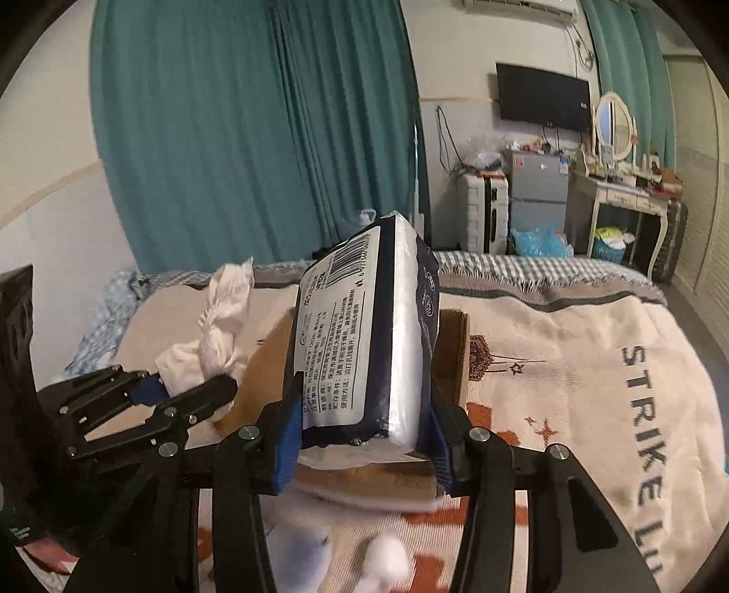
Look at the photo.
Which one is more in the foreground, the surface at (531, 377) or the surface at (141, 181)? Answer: the surface at (531, 377)
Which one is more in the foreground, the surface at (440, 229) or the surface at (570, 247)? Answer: the surface at (570, 247)
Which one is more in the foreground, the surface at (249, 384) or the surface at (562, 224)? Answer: the surface at (249, 384)
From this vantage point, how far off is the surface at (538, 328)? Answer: 0.367m
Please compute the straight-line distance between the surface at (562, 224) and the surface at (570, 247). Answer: 0.227m
